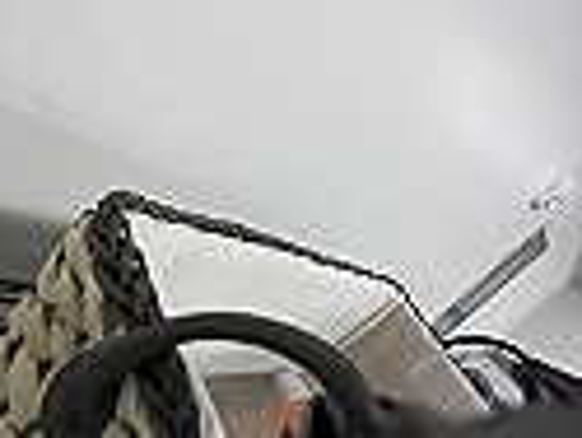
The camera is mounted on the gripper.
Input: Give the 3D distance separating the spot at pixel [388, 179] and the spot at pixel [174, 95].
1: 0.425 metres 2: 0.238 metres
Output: 1
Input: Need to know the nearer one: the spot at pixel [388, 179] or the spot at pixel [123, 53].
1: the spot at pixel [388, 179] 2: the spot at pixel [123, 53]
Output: 2
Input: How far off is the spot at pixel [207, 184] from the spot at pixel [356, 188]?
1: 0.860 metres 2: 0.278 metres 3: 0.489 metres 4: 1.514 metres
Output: 2
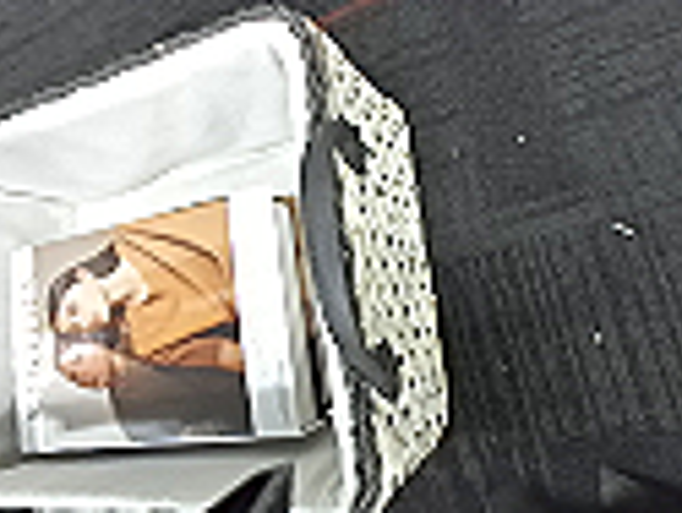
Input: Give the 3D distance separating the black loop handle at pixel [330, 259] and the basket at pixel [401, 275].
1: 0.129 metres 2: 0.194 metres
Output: 1
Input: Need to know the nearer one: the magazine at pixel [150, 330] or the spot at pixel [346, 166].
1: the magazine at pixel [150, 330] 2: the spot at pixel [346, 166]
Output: 2
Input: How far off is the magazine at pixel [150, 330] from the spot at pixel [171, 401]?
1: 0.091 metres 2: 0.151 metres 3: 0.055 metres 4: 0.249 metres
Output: 3
